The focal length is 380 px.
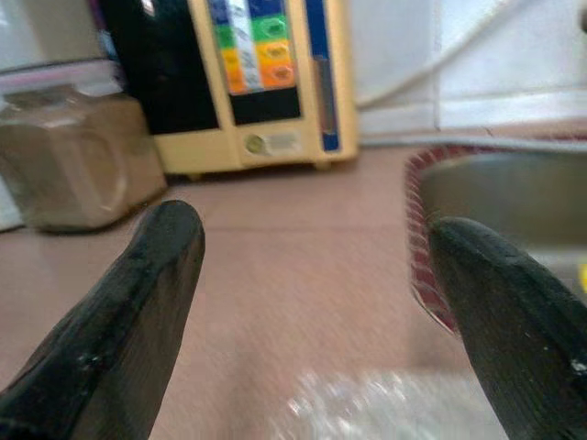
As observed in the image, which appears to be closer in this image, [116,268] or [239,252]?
[116,268]

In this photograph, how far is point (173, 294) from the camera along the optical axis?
7.7 cm

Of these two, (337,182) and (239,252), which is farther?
(337,182)

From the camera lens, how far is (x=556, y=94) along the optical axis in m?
0.444

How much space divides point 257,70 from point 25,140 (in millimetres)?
205

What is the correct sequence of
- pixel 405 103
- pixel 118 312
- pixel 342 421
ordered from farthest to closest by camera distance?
1. pixel 405 103
2. pixel 342 421
3. pixel 118 312

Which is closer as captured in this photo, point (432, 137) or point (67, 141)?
point (67, 141)

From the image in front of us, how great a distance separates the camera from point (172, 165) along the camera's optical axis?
407 millimetres

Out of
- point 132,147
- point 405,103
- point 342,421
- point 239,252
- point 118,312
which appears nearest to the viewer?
point 118,312

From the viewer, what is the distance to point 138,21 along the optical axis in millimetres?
344

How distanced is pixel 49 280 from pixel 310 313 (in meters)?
0.208

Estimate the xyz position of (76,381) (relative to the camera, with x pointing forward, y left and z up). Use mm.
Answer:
(53, 31, -23)

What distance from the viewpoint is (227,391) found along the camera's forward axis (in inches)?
6.67

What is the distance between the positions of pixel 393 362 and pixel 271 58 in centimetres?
27.8

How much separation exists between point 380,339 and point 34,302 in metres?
0.235

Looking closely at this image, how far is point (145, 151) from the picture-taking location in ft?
1.212

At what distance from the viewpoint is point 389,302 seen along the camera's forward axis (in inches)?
8.17

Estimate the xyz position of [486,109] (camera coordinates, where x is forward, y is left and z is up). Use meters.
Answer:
(0.467, -0.246, 0.144)

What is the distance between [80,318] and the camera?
0.060 m

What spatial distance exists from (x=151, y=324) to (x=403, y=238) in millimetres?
221

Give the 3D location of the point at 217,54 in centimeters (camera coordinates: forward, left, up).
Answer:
(34.1, 7.1, 15.6)

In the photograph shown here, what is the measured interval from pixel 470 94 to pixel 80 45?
0.441m

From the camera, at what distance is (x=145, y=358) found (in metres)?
0.066
